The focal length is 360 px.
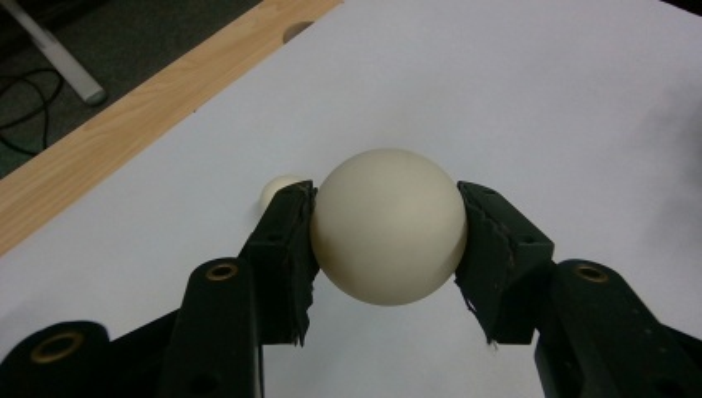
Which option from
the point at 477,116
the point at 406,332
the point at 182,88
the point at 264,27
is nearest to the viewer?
the point at 406,332

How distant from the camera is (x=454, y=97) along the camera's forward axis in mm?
325

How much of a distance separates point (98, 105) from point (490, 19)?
50.94 inches

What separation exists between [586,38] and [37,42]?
1.70 m

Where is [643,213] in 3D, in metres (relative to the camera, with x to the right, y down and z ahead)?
(0.219, 0.010, 0.267)

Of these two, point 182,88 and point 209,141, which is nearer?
point 209,141

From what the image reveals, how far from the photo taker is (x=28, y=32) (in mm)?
1259

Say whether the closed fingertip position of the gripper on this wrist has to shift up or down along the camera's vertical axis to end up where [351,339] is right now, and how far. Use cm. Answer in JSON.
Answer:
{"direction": "down", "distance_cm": 8.4}

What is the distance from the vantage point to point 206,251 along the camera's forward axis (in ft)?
0.88

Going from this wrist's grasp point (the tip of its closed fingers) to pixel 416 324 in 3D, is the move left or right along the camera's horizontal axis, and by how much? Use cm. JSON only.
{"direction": "right", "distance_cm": 3.4}

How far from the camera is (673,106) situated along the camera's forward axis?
0.31 m

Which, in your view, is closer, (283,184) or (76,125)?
(283,184)

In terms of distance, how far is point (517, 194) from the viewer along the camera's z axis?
27.8 cm

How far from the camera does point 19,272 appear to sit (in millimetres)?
268

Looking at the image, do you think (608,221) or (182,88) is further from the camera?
(182,88)

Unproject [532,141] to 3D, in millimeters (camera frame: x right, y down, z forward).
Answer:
(152, -48, 299)

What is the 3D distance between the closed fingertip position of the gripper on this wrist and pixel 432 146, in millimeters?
203

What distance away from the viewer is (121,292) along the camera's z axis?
0.26 metres

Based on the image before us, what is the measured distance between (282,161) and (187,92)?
15.4 cm

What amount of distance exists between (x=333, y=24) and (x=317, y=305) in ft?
0.94

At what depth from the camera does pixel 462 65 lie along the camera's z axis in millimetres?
341

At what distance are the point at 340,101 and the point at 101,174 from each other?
231 mm

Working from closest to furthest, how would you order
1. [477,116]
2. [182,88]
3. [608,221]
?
1. [608,221]
2. [477,116]
3. [182,88]

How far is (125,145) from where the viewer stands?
1.132ft

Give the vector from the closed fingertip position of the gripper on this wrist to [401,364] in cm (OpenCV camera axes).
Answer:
(2.3, 9.7, 11.5)

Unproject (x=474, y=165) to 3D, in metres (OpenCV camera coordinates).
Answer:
(0.100, -0.028, 0.291)

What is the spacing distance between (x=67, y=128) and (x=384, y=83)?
1.26 meters
